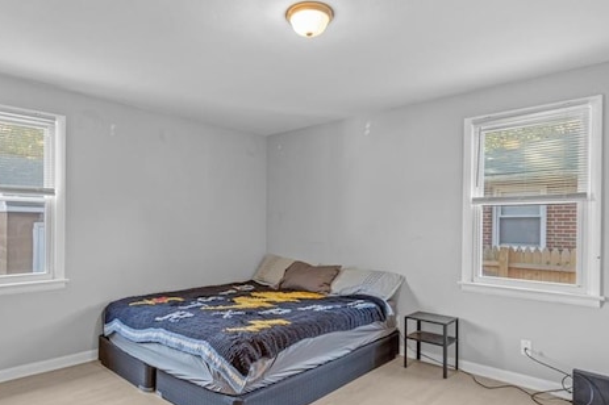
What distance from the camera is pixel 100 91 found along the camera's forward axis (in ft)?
11.9

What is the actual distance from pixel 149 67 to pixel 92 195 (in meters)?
1.36

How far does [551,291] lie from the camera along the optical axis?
10.4 feet

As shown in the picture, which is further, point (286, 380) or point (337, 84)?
point (337, 84)

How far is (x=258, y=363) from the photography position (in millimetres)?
2566

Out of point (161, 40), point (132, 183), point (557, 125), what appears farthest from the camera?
point (132, 183)

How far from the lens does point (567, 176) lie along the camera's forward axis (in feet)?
10.6

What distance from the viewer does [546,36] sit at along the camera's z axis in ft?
8.71

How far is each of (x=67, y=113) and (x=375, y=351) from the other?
338 cm

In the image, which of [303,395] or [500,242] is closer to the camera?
[303,395]

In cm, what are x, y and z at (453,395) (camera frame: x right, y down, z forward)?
(110, 143, 306)

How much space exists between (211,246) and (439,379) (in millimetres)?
2757

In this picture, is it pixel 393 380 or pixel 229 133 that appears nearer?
pixel 393 380

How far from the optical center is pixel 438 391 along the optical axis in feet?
10.2

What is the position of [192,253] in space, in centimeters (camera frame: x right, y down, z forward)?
(-124, 57, 458)

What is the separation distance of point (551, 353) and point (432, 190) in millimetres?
1618

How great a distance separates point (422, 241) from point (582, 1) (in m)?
2.20

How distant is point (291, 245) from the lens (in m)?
5.08

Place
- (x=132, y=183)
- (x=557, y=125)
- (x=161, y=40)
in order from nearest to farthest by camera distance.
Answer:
(x=161, y=40), (x=557, y=125), (x=132, y=183)

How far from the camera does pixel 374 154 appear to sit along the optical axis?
14.3 ft

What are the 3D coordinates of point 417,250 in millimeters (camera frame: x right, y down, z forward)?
(1066, 460, 3962)

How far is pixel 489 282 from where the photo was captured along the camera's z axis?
353cm

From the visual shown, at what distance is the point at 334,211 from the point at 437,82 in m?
1.77
